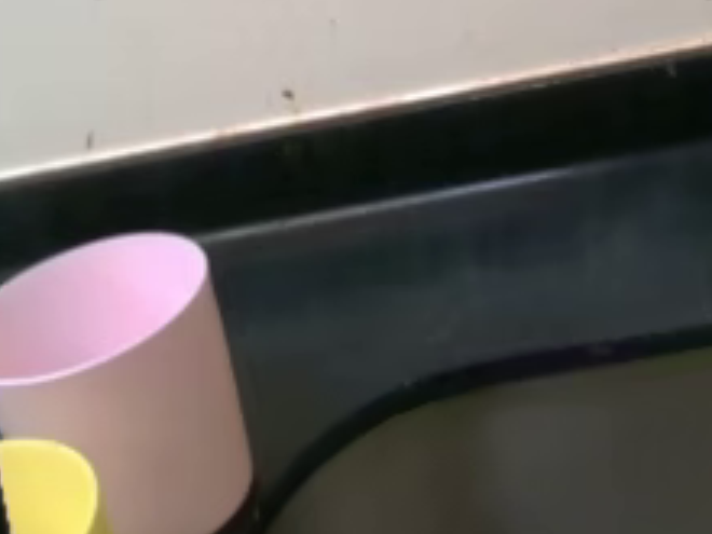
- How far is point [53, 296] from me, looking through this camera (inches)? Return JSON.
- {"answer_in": 14.4}
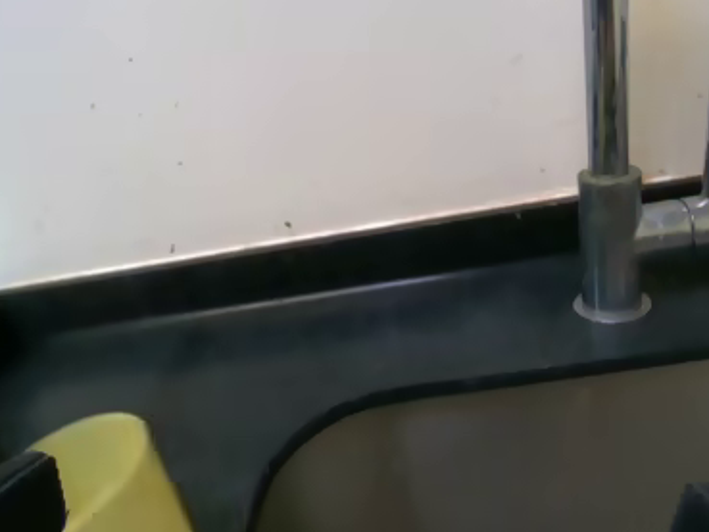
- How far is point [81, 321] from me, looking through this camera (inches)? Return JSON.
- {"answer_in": 21.2}
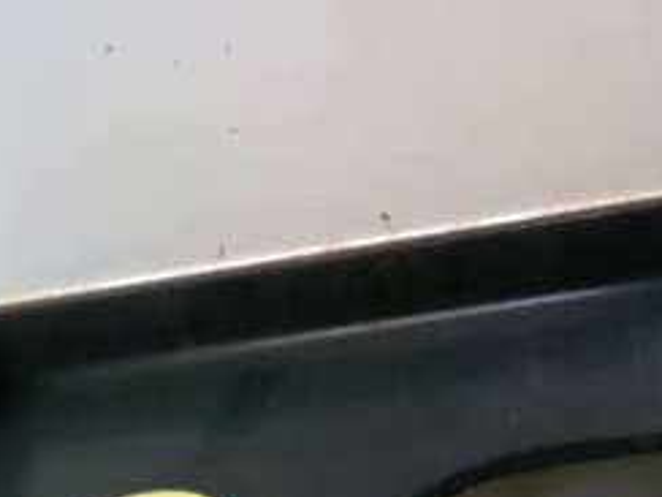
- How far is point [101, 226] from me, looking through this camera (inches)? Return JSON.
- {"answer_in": 21.7}
